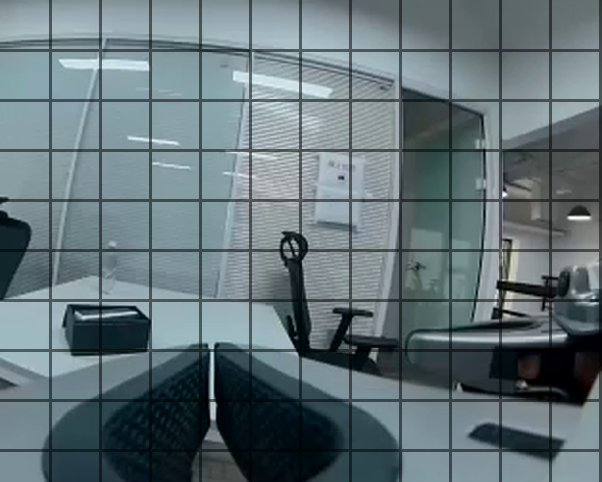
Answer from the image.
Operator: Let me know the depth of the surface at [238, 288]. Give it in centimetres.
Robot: 176 cm
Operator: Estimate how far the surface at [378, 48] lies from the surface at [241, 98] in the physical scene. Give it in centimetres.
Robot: 123 cm
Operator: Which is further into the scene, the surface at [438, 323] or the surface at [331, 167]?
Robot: The surface at [438, 323]
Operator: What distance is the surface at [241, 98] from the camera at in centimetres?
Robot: 176 cm
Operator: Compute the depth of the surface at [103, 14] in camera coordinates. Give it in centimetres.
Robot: 146 cm
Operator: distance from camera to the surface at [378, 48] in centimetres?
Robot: 207 cm
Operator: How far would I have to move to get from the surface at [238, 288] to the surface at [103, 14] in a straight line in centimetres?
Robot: 233 cm
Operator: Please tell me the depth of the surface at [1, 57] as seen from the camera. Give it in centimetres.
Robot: 119 cm
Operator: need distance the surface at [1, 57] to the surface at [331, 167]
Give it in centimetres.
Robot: 280 cm
